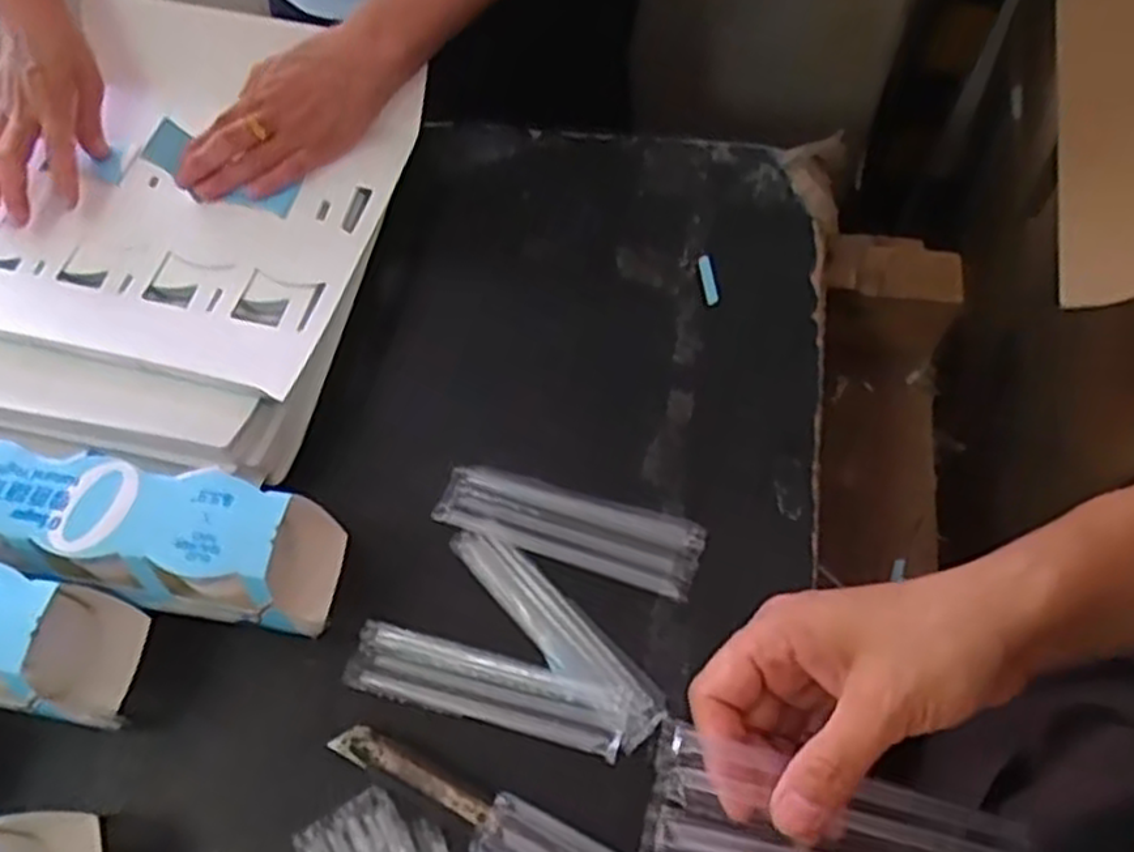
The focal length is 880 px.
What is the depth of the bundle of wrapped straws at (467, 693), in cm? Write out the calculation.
Edges: (352, 654), (623, 732)
Physical size ≈ 15.7 cm
Size in the image = √((623 − 352)² + (732 − 654)²) = 282 px
Depth = focal length × physical size / size in the image = 880 × 15.7 / 282 = 49.0 cm
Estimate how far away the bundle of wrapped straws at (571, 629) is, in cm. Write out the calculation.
Edges: (457, 532), (645, 741)
Physical size ≈ 16.1 cm
Size in the image = √((645 − 457)² + (741 − 532)²) = 281 px
Depth = focal length × physical size / size in the image = 880 × 16.1 / 281 = 50.4 cm
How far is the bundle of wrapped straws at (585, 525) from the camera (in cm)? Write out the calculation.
Edges: (448, 483), (697, 566)
Physical size ≈ 15.8 cm
Size in the image = √((697 − 448)² + (566 − 483)²) = 262 px
Depth = focal length × physical size / size in the image = 880 × 15.8 / 262 = 53.1 cm
